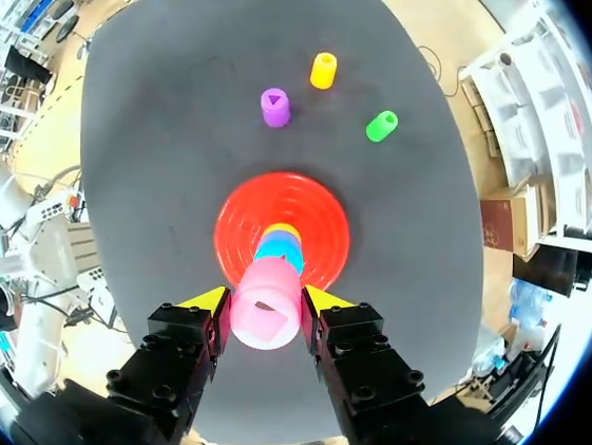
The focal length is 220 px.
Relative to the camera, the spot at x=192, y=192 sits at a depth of 28.4 cm.
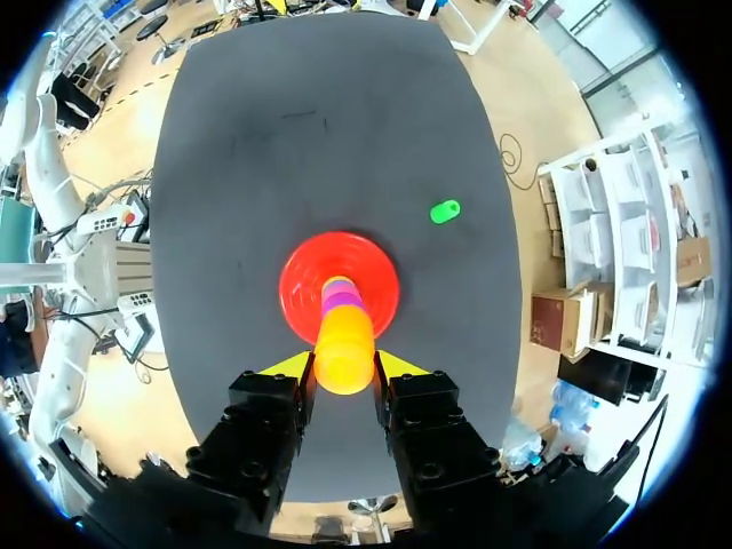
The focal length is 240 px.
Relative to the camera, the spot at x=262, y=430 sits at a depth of 6.0 cm.
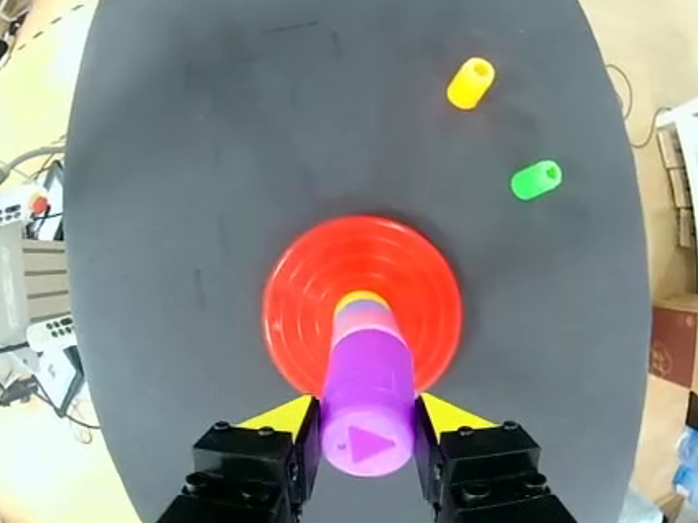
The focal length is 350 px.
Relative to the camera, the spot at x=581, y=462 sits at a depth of 29.7 cm.
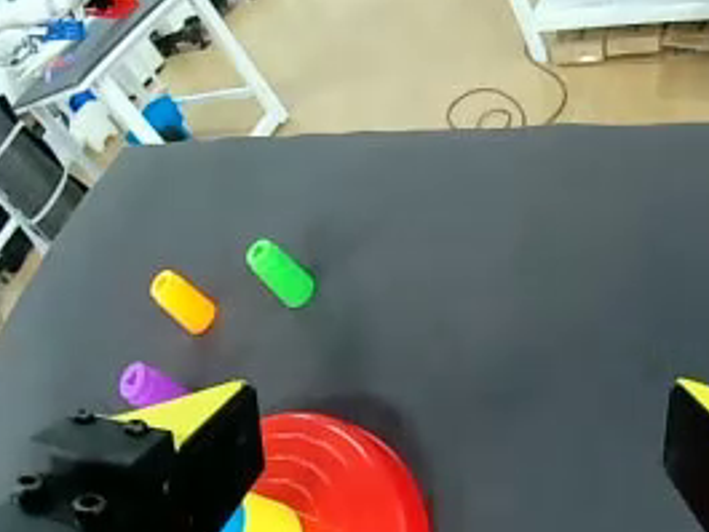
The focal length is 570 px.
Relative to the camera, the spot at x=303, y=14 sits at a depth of 305.5 cm.
